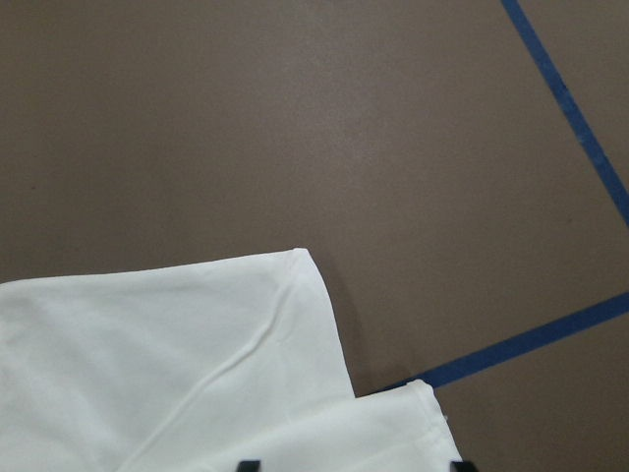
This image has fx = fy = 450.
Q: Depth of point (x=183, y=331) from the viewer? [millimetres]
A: 251 millimetres
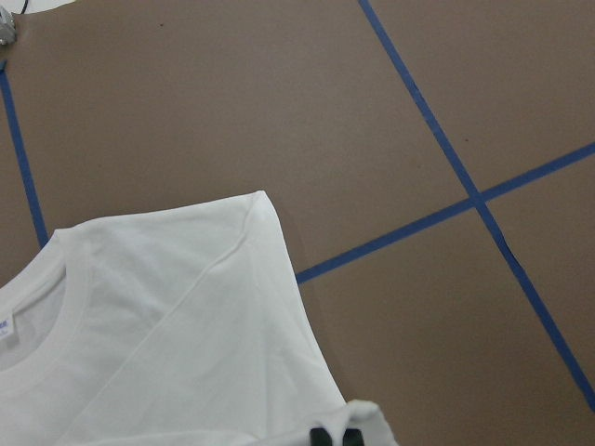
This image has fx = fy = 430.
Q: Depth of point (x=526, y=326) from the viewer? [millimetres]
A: 367 millimetres
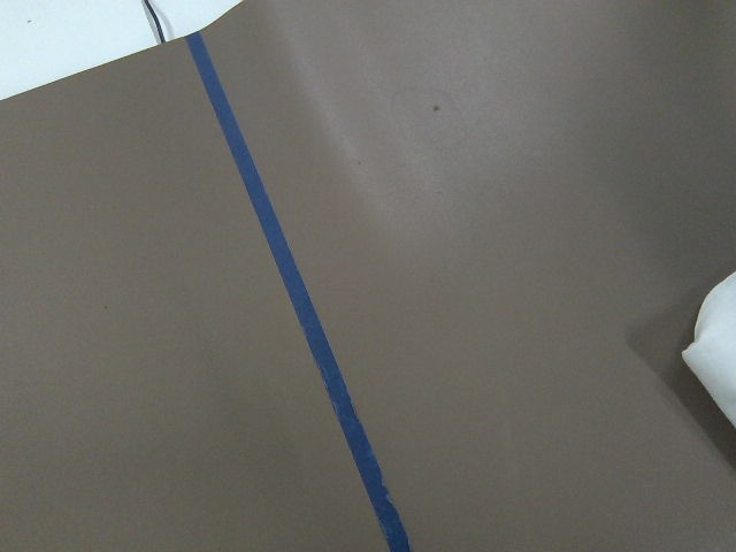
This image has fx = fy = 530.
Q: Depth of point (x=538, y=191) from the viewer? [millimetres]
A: 313 millimetres
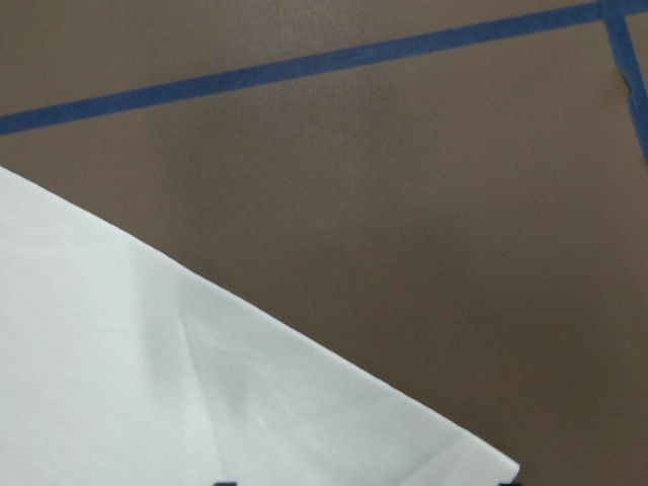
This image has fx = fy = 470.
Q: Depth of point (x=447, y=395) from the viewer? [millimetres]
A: 204 millimetres
